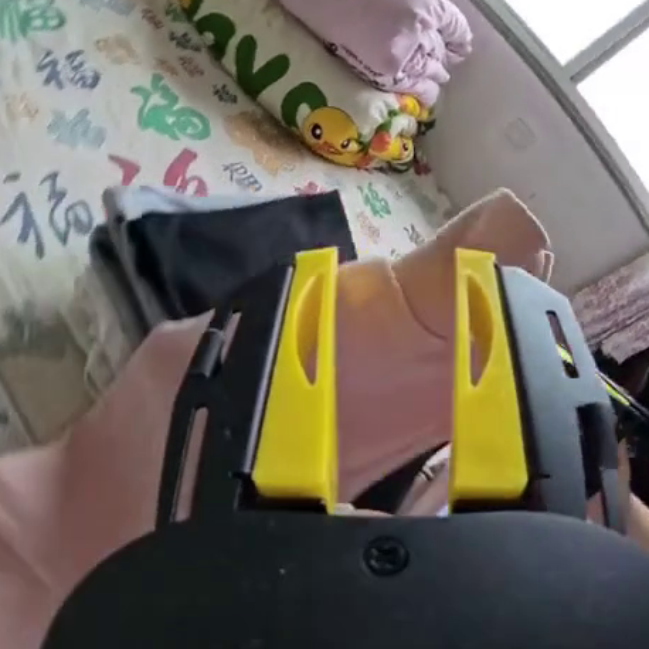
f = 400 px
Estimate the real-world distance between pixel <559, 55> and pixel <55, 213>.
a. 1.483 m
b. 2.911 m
a
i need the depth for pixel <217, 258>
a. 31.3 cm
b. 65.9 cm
a
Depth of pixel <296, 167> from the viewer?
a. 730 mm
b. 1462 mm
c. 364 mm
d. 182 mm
a
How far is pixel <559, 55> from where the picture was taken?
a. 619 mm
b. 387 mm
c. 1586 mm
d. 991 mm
d
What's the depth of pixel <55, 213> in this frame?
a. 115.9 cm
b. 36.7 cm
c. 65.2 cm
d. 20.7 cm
b
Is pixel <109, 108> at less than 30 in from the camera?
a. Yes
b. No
a
